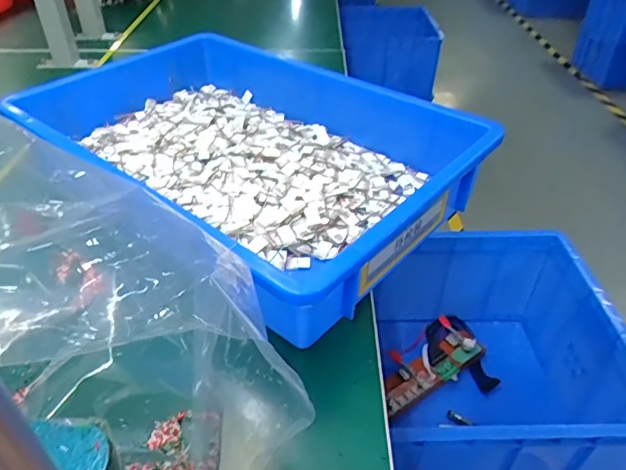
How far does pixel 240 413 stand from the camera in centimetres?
33.5

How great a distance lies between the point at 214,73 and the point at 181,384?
0.476m

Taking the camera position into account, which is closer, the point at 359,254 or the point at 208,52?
the point at 359,254

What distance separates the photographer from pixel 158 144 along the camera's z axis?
0.572 meters

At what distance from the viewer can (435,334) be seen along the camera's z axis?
3.461ft

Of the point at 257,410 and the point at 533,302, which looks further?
the point at 533,302

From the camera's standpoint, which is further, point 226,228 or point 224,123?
point 224,123

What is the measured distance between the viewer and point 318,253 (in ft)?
1.446

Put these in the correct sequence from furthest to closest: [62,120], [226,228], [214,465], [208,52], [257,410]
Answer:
1. [208,52]
2. [62,120]
3. [226,228]
4. [257,410]
5. [214,465]

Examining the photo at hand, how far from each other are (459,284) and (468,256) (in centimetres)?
7.5

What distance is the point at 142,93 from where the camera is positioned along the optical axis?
0.640 metres

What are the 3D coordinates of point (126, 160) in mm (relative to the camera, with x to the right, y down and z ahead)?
(-203, -81, 548)

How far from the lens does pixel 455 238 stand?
94.6cm

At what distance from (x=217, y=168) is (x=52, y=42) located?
0.449 m

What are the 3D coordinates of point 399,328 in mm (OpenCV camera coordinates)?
(183, 197, 1073)

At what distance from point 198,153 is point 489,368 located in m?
0.729

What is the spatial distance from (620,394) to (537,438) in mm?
206

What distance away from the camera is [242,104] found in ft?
2.165

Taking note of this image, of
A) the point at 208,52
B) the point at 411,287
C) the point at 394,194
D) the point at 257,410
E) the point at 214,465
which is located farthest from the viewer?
the point at 411,287

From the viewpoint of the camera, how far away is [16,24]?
0.937 meters

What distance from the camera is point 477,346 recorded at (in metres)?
0.983

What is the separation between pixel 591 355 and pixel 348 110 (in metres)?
0.598

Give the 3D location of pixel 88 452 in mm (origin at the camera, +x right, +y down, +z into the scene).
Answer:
(-60, 57, 134)
